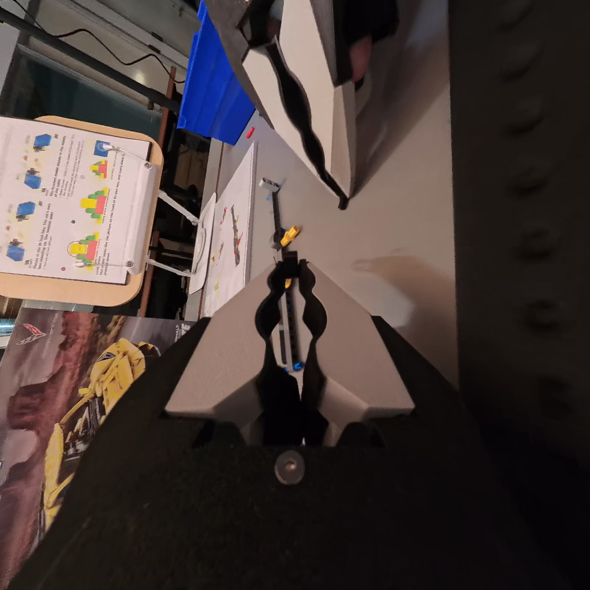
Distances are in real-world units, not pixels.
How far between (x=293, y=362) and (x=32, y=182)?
579 mm

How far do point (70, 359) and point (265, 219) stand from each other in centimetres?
37.8

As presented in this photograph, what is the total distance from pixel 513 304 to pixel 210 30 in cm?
42.5

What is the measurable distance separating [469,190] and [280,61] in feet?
0.434

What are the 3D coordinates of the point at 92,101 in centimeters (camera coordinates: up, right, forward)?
(270.1, -282.6, 345.7)

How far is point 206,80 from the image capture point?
0.359 metres

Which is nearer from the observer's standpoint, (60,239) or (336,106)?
(336,106)

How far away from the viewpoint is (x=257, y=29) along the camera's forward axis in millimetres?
140

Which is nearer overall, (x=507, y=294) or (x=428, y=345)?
(x=507, y=294)

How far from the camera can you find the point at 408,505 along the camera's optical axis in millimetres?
45

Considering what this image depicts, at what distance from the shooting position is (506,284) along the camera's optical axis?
0.262 ft

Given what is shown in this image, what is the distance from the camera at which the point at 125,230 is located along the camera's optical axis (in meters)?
0.452

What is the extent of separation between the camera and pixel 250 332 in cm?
8.8

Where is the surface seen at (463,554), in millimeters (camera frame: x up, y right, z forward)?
(-41, 27, 40)

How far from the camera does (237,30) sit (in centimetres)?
14.5

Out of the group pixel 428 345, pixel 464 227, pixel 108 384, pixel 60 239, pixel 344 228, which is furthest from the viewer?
pixel 60 239

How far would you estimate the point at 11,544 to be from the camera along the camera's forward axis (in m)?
0.301
